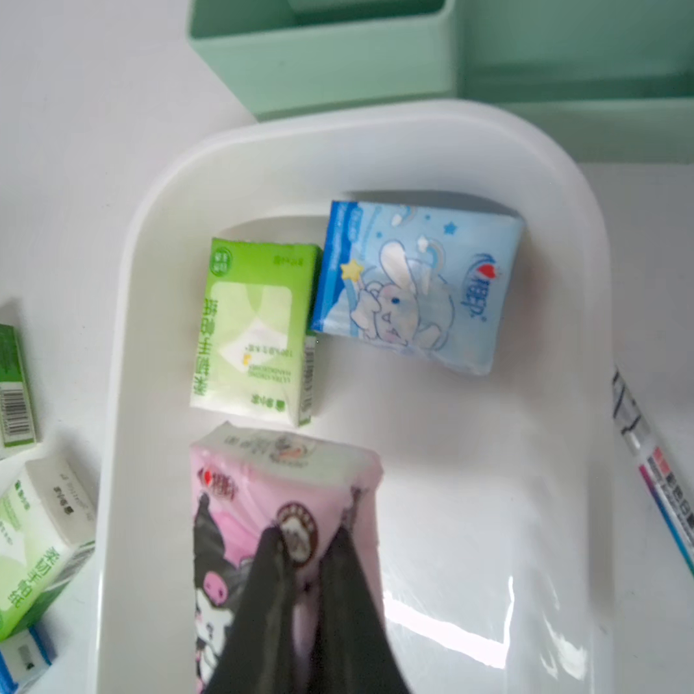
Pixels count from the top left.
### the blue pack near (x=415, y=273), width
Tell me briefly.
Probably around 6.8 centimeters.

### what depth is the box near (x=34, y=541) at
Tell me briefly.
It's roughly 21.9 centimeters from the lens.

